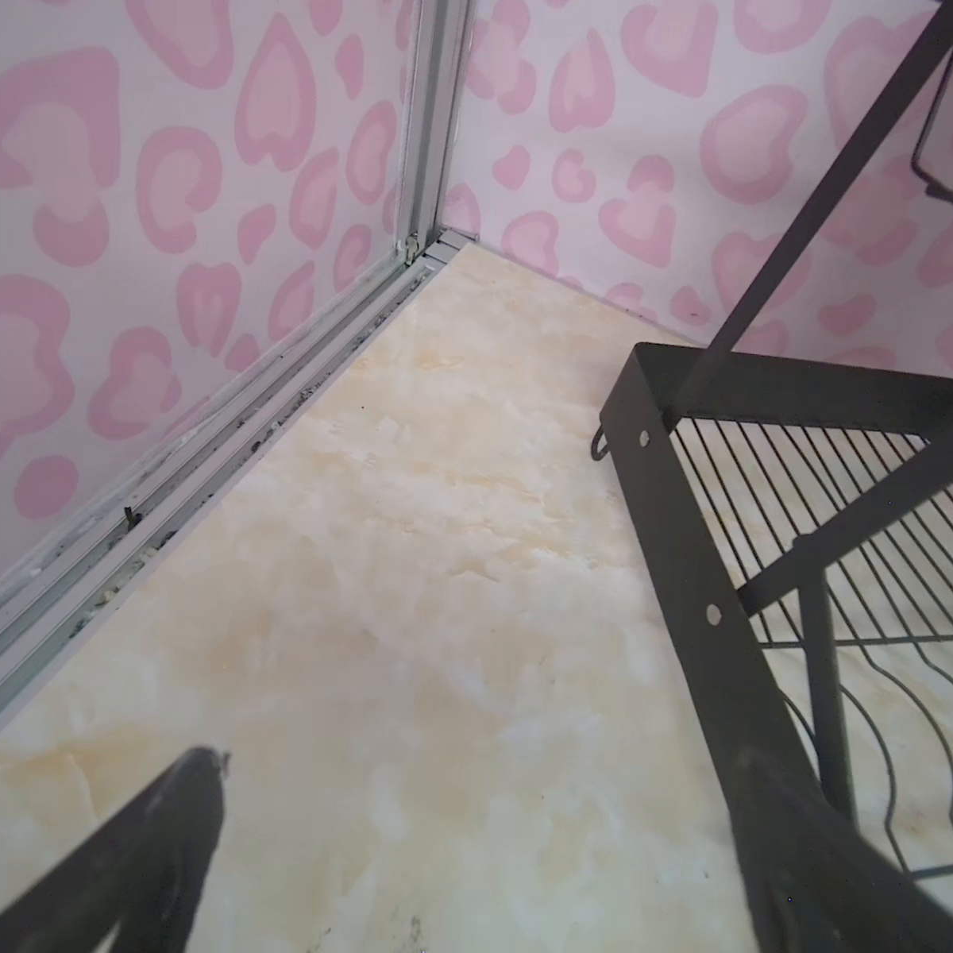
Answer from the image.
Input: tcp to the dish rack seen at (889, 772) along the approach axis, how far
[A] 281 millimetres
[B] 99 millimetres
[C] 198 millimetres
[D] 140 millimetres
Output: B
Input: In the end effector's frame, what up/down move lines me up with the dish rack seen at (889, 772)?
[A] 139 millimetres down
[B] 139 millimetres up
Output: A
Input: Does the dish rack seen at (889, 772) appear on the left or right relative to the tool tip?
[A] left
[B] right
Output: B
